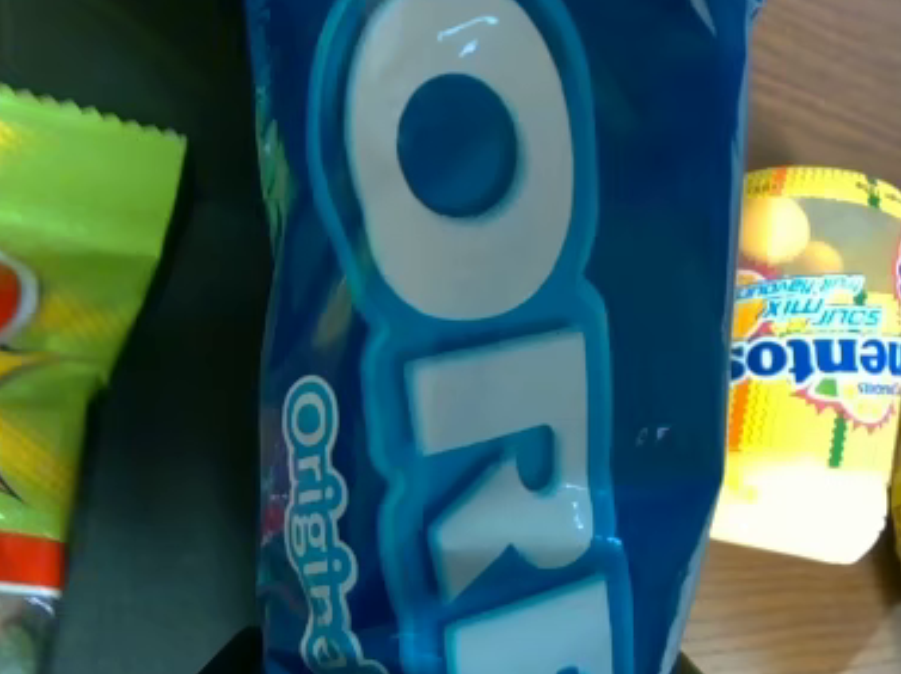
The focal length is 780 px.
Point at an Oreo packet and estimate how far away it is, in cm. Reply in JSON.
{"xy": [503, 103], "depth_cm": 6.6}
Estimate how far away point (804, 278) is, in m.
0.18
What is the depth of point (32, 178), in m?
0.12
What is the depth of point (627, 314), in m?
0.07
